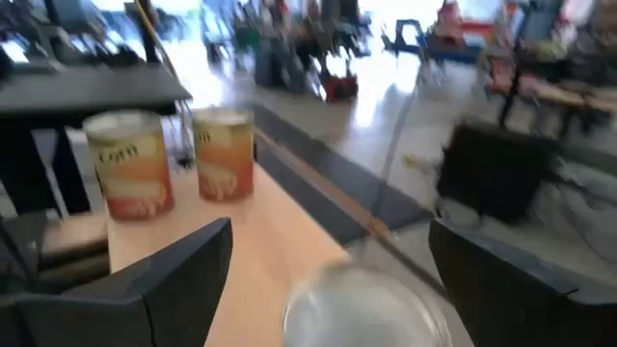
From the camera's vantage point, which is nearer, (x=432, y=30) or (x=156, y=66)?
(x=156, y=66)

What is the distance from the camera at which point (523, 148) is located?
1.68 m

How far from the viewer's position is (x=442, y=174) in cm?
208.1

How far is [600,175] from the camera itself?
2044mm

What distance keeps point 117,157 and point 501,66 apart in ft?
10.46

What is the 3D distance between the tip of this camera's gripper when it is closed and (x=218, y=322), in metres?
0.17

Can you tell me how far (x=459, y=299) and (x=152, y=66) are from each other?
119.7 centimetres

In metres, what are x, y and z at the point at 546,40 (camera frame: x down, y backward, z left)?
(-0.938, -2.142, -1.646)

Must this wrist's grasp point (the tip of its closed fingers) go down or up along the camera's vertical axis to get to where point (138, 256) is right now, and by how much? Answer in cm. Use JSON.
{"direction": "down", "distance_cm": 5.4}

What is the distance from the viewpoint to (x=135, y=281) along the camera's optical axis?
0.06 m

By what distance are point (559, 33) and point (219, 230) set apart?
115.30 inches

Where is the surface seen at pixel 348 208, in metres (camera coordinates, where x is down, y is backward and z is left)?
(0.206, -1.976, -0.258)

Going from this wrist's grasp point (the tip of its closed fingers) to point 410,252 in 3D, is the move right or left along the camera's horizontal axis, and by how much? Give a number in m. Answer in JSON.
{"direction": "right", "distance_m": 0.528}

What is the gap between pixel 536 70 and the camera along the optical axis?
7.156ft

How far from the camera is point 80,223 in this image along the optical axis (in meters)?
0.54

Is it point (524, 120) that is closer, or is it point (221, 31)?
point (524, 120)

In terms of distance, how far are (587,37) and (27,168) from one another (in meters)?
3.12

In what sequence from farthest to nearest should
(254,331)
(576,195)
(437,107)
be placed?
(437,107) > (576,195) > (254,331)

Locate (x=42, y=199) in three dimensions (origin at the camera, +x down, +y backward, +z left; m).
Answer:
(0.054, -0.723, 0.616)

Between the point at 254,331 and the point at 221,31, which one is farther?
the point at 221,31

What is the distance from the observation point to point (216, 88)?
4.27 metres

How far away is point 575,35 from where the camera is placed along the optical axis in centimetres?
222.0

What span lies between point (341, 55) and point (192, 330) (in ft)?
14.92

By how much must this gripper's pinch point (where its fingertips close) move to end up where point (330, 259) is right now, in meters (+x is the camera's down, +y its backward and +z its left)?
(0.060, -0.183, -0.011)

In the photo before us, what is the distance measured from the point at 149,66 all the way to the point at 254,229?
975mm

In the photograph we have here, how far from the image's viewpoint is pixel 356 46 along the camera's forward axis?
430.6 cm

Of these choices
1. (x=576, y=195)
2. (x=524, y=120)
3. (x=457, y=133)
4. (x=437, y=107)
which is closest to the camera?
(x=457, y=133)
